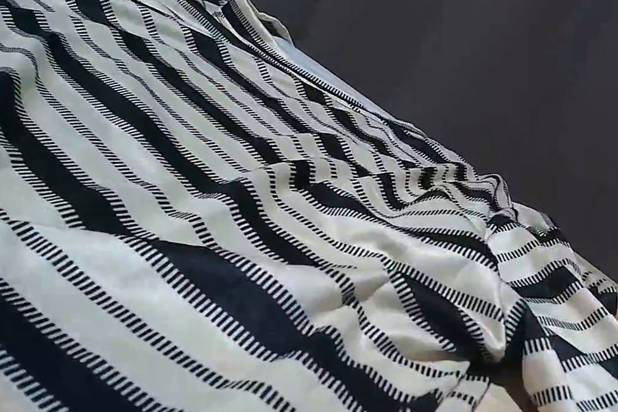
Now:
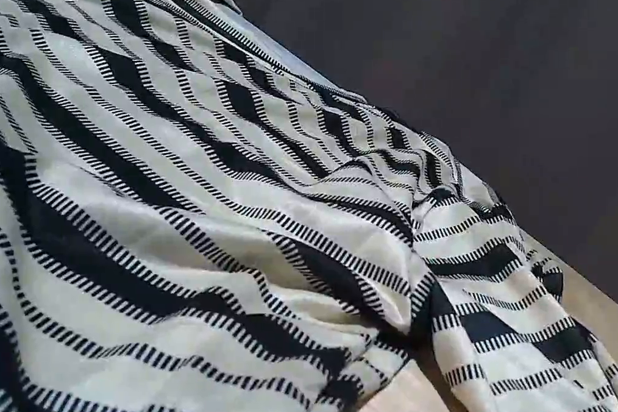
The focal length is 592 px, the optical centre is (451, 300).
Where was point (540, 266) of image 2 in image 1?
[596, 286]
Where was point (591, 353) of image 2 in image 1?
out of view
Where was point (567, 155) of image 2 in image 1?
[609, 170]
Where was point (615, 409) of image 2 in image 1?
out of view
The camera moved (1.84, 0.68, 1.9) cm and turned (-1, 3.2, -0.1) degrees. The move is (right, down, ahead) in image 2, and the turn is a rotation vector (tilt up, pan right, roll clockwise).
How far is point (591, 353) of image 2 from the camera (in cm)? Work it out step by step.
Same point in image 1: out of view, so can't triangulate
Estimated depth ≈ 25.3 cm
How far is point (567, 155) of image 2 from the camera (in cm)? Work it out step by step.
Same point in image 1: (609, 170)
Lens distortion: small
Corrected for the turn = (609, 170) rotated by (1, -3.2, 0.1) degrees = (575, 161)
Parallax in x = 575 - 567 = 8 px, too small to triangulate
Estimated depth ≈ 97.3 cm
